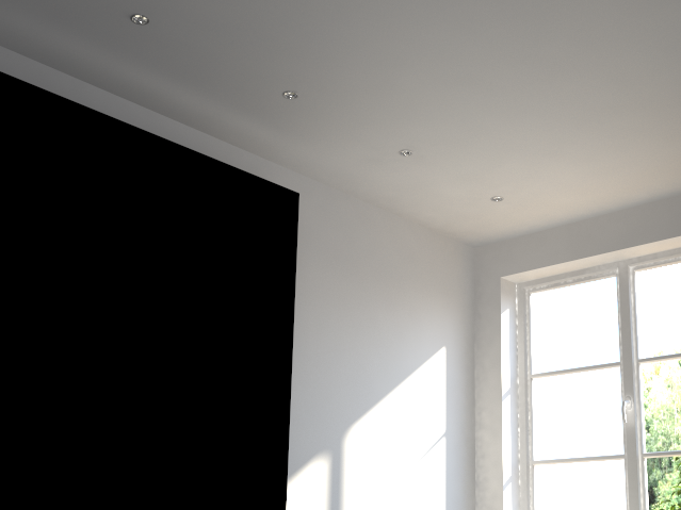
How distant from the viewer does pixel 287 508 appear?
12.9 feet

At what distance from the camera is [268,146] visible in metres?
4.15

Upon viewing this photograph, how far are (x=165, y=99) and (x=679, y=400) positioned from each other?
9.55 m

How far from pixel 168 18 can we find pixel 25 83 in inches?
20.9

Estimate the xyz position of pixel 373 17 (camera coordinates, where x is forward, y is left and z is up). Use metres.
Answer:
(3.19, -0.11, 0.78)

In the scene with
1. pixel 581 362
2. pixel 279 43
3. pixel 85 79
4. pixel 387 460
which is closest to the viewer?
pixel 279 43

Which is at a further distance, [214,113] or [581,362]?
[581,362]

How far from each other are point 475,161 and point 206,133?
1181mm

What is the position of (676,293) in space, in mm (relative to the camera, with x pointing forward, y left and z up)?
(12048, -4310, -492)

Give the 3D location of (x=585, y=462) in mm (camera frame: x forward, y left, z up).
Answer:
(4680, -1238, -1048)

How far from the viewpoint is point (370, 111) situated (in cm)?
381

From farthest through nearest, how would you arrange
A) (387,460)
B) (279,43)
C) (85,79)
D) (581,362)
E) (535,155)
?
(581,362), (387,460), (535,155), (85,79), (279,43)

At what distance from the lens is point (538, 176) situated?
14.3ft

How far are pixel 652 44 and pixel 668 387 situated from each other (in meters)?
9.23

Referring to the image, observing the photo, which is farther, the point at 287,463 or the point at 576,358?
the point at 576,358

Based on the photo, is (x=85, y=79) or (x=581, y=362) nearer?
(x=85, y=79)

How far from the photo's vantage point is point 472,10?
3129 mm

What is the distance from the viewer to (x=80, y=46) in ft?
11.2

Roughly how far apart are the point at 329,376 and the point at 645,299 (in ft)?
28.7

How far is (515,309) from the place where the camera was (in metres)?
5.17

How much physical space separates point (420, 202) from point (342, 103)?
3.51ft

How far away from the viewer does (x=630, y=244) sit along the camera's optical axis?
15.2ft

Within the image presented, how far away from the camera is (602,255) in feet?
15.5
